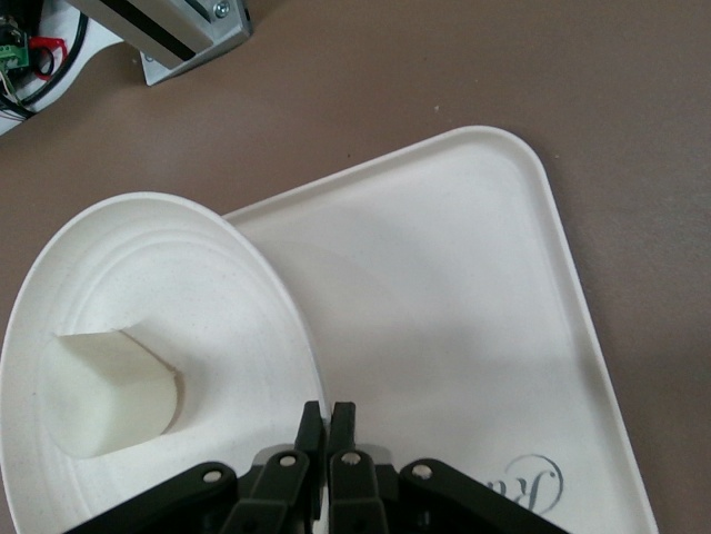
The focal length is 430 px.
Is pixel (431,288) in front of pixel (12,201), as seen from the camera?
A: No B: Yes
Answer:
B
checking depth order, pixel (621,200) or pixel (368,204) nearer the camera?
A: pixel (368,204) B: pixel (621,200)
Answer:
B
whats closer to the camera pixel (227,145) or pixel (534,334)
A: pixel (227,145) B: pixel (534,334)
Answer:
B
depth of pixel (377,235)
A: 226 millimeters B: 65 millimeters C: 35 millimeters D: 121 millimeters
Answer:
A
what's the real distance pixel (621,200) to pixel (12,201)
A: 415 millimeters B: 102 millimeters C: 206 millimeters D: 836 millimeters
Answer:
A
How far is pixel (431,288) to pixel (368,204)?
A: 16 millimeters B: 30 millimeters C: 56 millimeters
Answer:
C
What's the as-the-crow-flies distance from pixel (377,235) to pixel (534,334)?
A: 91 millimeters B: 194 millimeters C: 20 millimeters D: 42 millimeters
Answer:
A
